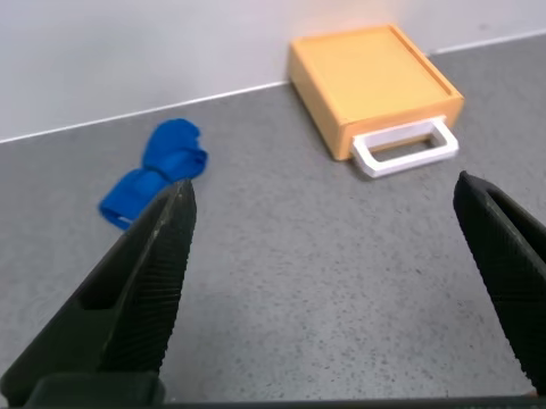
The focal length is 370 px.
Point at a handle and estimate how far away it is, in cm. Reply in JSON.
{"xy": [432, 125], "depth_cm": 54.0}
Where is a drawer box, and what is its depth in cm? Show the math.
Pixel: (382, 100)
Endpoints: (311, 114), (446, 79)
Apparent size = √((446 − 311)² + (114 − 79)²) = 139 px
True size ≈ 20.8 cm
Distance = focal length × true size ÷ apparent size = 370 × 20.8 ÷ 139 = 55.4 cm
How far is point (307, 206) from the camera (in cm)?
50.2
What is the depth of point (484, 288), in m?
0.441
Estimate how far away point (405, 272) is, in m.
0.450
